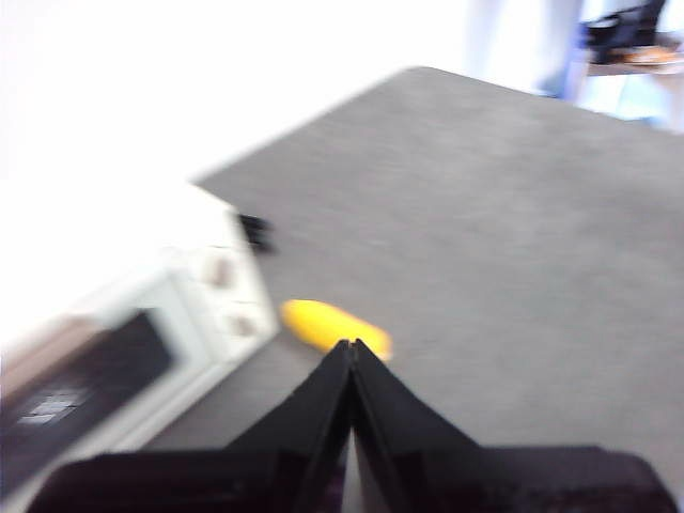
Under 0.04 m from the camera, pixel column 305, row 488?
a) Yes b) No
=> b) No
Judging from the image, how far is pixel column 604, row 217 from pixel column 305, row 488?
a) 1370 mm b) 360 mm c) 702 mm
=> c) 702 mm
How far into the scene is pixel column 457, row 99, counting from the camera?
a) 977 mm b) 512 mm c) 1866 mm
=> a) 977 mm
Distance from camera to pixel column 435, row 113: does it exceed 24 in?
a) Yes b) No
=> a) Yes
